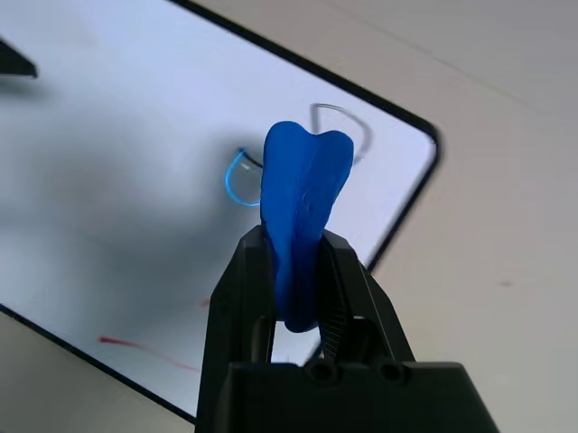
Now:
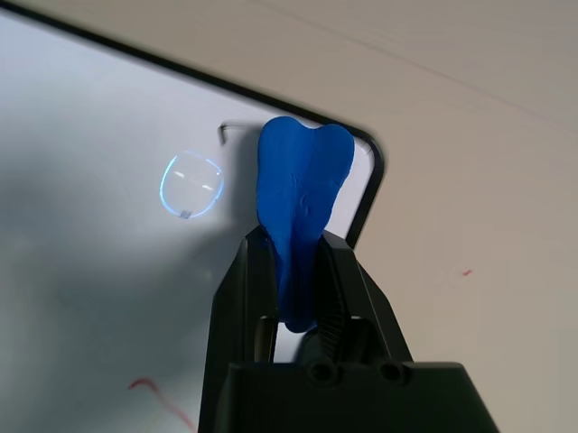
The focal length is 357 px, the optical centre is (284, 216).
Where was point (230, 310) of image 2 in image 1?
on the gripper
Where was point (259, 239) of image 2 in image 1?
on the gripper
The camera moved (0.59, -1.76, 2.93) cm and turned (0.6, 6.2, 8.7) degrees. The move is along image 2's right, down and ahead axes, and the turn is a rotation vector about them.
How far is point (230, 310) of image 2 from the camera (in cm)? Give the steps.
Match in image 1: it moves with the camera, so can't triangulate
Estimated depth ≈ 8.8 cm
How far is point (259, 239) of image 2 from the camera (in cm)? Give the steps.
Match in image 1: it moves with the camera, so can't triangulate
Estimated depth ≈ 11.2 cm
